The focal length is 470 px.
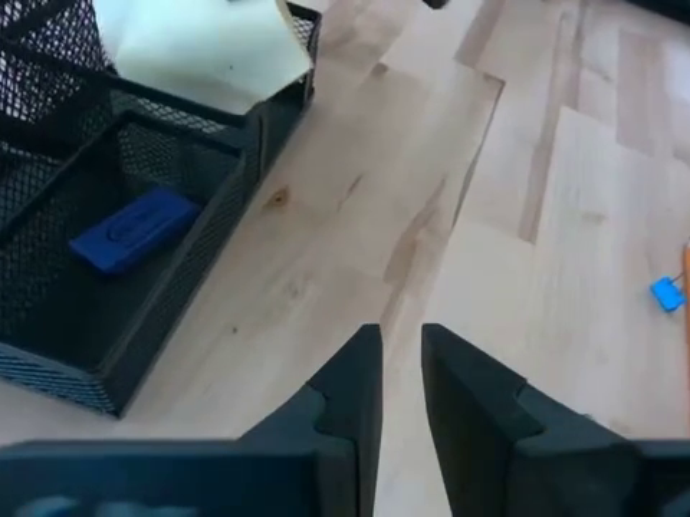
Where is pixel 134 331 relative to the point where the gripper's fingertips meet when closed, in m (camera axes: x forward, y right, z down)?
(0.037, -0.079, 0.002)

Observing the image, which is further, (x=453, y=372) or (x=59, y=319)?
(x=59, y=319)

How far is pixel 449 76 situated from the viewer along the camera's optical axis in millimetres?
333

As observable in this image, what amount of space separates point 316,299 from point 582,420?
144mm

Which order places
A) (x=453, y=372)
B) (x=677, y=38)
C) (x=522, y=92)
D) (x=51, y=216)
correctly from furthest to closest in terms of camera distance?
1. (x=677, y=38)
2. (x=522, y=92)
3. (x=51, y=216)
4. (x=453, y=372)

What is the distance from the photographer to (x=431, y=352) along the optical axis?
0.09 metres

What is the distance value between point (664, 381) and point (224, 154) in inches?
8.90

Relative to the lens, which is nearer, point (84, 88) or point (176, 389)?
point (176, 389)

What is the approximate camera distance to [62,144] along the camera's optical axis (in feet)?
0.68

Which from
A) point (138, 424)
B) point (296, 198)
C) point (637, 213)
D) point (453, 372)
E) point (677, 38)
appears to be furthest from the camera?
point (677, 38)

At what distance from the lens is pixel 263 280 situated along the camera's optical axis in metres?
0.20

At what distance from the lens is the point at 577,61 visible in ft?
1.29

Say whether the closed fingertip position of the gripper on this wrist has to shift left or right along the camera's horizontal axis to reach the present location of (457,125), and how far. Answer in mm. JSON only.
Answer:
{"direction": "right", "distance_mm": 59}

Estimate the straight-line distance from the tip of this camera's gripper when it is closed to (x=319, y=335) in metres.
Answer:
0.08

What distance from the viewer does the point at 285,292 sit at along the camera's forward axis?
0.648 ft

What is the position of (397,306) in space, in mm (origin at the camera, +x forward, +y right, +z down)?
(203, 23, 21)

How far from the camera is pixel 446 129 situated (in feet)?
0.96

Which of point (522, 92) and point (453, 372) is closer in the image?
point (453, 372)

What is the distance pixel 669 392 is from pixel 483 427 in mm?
188

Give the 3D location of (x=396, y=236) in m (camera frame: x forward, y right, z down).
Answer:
(0.229, 0.025, -0.011)

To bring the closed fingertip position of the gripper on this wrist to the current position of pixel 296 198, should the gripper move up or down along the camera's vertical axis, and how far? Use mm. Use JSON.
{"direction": "up", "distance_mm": 50}

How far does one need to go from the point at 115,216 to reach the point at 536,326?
191 mm

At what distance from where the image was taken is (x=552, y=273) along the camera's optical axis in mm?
233

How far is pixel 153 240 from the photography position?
194 mm

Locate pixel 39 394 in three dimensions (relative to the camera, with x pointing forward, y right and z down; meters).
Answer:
(0.155, -0.100, 0.045)

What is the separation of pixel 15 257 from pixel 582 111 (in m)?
0.36

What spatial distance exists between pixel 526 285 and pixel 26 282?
214mm
